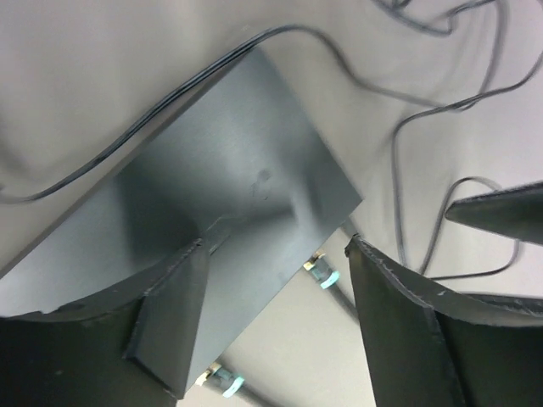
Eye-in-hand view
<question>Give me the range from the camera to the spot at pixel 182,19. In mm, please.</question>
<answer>I'd estimate 149 millimetres.</answer>
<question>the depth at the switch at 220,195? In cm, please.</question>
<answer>It's 14.9 centimetres away.</answer>
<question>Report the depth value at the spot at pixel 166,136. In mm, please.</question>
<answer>Roughly 133 millimetres.</answer>
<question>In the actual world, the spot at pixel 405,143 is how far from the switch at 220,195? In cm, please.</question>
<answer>That's roughly 14.1 centimetres.</answer>
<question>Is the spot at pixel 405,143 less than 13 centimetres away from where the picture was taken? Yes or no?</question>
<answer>No</answer>
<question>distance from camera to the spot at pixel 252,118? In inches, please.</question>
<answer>5.8 inches or so.</answer>
